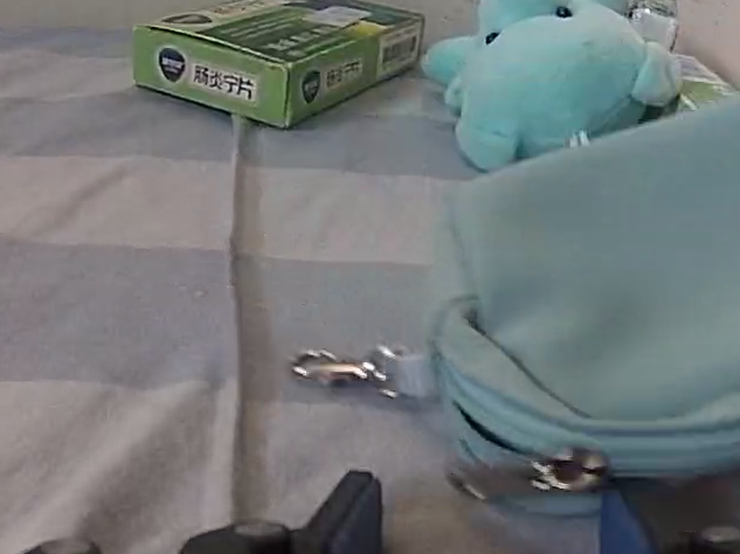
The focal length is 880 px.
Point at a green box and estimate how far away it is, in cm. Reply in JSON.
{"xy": [276, 59], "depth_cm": 30.9}
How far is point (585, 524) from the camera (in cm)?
17.4
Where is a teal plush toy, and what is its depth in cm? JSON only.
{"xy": [555, 69], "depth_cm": 29.5}
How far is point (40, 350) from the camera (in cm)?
19.1
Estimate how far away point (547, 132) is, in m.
0.298
